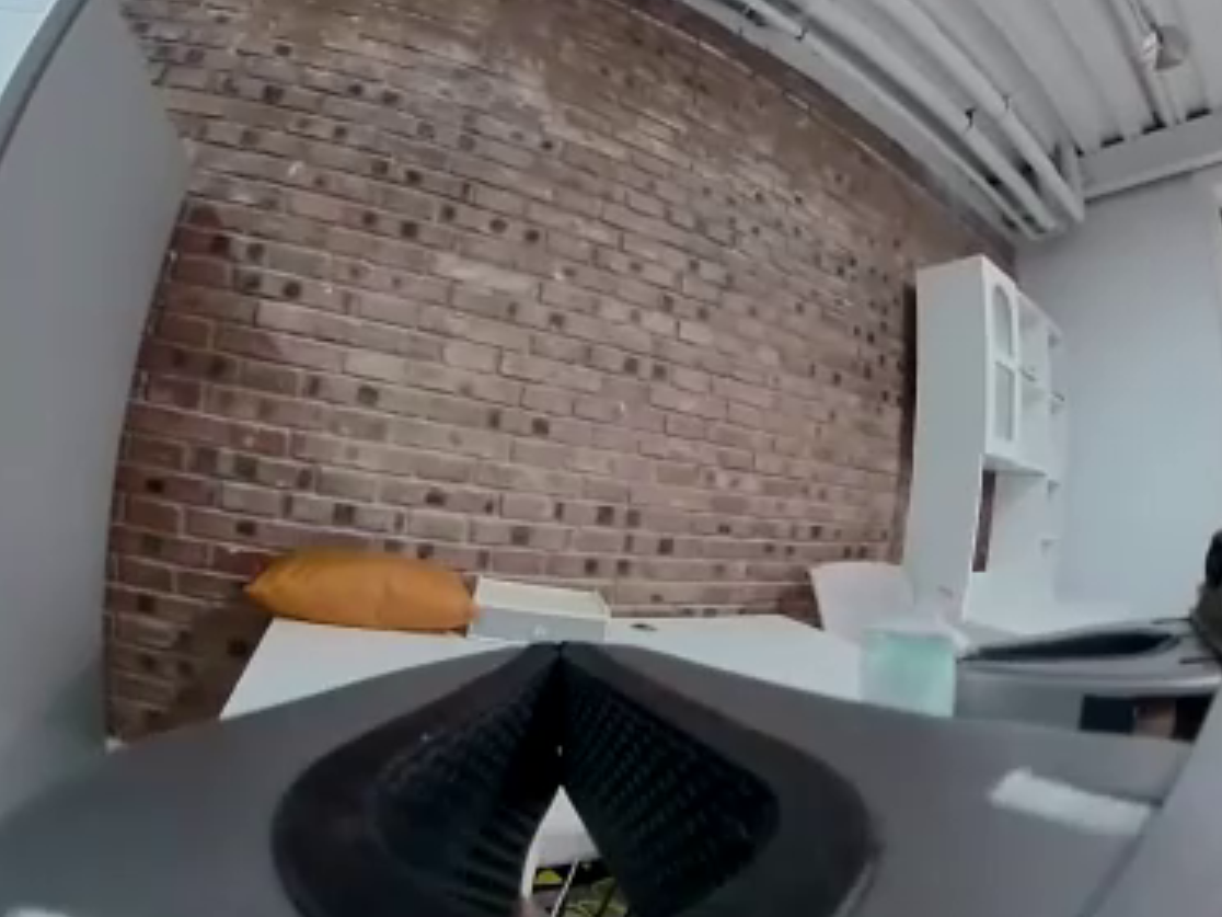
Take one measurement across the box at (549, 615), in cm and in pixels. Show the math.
Real size ≈ 22.8 cm
Edge pixels: (477, 607), (604, 622)
Size in pixels = sqrt((604 - 477)^2 + (622 - 607)^2) = 128 px
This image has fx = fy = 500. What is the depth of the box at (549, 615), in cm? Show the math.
Depth = focal length * real size / size in pixels = 500 * 22.8 / 128 = 89.1 cm
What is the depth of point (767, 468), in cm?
133.4
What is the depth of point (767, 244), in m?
1.388
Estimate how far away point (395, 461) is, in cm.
95.4
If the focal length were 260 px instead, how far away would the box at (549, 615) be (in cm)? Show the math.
Depth = focal length * real size / size in pixels = 260 * 22.8 / 128 = 46.3 cm
